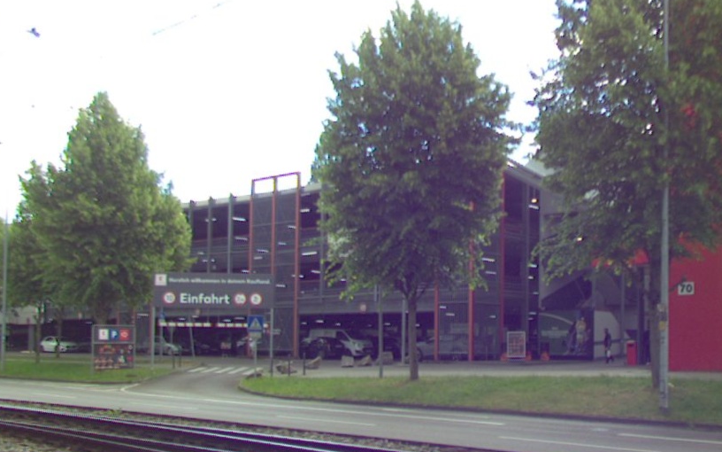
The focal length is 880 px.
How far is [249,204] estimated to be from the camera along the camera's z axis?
200 ft

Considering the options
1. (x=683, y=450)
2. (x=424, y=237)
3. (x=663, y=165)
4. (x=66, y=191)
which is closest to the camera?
(x=683, y=450)

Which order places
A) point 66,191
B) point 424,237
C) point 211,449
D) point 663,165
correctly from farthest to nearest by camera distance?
1. point 66,191
2. point 424,237
3. point 663,165
4. point 211,449

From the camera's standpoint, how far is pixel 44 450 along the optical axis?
40.6ft

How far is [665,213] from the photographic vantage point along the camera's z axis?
73.6 ft

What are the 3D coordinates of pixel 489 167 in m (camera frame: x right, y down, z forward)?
(4.04, -1.74, 27.41)

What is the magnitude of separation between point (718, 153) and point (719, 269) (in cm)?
854

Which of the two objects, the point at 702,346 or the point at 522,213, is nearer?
the point at 702,346

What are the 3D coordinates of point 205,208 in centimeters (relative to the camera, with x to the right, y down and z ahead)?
(-1087, -110, 6503)

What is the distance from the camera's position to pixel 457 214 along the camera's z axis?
27451mm

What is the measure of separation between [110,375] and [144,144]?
1072 cm

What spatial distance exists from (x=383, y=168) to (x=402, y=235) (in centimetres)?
238

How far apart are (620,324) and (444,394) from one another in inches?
1105

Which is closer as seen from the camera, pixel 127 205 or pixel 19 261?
pixel 127 205

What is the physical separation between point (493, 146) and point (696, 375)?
9699 mm

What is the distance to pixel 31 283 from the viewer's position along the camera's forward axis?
4310 cm

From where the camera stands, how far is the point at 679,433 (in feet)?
56.6

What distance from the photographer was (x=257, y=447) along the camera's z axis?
11345mm

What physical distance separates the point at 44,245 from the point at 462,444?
1392 inches

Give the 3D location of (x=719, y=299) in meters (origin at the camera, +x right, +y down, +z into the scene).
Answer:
(11.66, 2.25, 27.59)

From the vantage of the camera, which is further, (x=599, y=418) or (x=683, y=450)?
(x=599, y=418)

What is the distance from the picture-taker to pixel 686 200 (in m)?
21.3

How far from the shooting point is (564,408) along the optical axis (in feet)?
71.4
